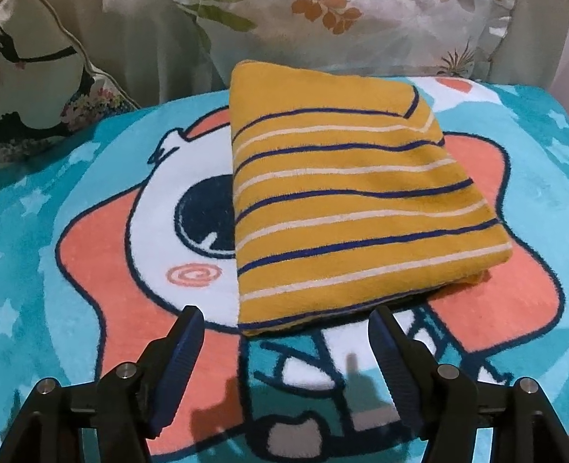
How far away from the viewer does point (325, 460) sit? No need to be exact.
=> Approx. 0.16m
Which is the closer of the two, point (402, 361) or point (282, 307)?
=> Point (402, 361)
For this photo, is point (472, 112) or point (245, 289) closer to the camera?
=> Point (245, 289)
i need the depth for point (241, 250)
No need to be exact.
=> Approx. 0.21m
